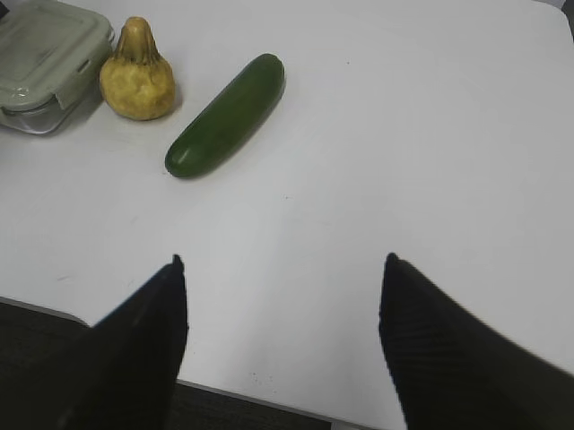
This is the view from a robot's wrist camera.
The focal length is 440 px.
Is the pear at (137, 72) inside a full-height crop that spans from the image's right edge to the gripper?
[A] no
[B] yes

[A] no

If the cucumber at (225, 114) were turned to face the pear at (137, 72), would it be facing to the left or right in the photo?
[A] left
[B] right

[A] left

Which word, right or left, makes 'the cucumber at (225, 114) is not to the ___ of the gripper' false from the camera's view?
[A] left
[B] right

[A] left

